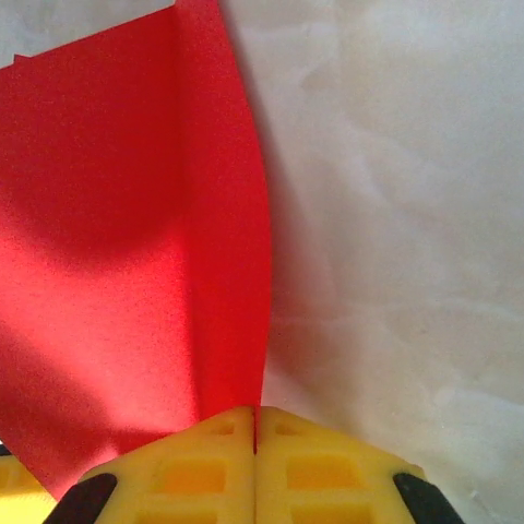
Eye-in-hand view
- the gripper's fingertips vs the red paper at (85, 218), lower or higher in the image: lower
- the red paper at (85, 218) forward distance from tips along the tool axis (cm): 2.6
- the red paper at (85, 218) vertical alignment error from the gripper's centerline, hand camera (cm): up by 3.9
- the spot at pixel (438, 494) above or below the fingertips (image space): below
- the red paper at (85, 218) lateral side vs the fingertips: left
